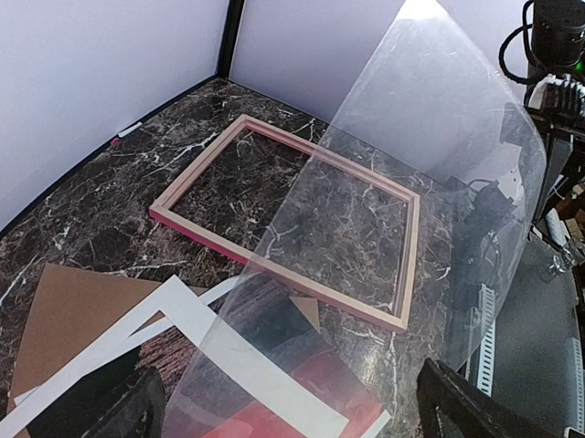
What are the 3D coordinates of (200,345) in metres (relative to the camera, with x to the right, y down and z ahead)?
(-0.102, 0.152, 0.352)

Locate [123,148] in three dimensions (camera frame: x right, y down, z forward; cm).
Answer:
(-31.0, -13.9, 54.1)

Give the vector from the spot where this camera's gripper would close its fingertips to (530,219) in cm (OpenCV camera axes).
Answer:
(22.3, -5.5, 13.4)

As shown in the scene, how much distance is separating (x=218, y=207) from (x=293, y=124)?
1.073ft

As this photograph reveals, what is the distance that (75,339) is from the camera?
31.4 cm

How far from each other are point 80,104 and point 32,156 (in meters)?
0.126

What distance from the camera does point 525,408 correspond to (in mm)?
386

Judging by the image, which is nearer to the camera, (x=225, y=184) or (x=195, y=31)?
(x=225, y=184)

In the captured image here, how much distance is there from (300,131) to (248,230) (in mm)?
326

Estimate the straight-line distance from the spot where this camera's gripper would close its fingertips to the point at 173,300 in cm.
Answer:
33.5

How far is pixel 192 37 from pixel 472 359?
89.1 cm

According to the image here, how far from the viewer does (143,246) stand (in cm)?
42.9

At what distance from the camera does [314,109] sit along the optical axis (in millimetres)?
843

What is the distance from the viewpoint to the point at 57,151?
438mm

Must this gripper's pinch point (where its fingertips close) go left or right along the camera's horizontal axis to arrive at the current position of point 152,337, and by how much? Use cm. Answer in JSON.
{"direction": "left", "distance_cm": 16.8}

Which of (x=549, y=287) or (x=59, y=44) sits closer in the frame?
(x=59, y=44)

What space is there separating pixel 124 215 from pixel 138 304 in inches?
6.06

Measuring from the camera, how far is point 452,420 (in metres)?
0.068

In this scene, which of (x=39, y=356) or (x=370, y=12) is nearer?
(x=39, y=356)

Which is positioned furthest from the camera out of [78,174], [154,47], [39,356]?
[154,47]

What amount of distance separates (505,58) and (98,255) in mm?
885

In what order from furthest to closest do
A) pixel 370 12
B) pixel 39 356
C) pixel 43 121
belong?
pixel 370 12 > pixel 43 121 > pixel 39 356

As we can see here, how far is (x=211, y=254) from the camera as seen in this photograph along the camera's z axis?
0.453 m

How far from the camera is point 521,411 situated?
382 millimetres

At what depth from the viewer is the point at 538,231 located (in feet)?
2.513

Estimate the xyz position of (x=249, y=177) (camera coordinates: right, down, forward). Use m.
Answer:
(-0.064, -0.079, 0.575)

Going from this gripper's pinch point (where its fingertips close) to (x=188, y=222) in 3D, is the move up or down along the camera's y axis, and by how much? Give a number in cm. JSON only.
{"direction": "up", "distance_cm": 5.1}
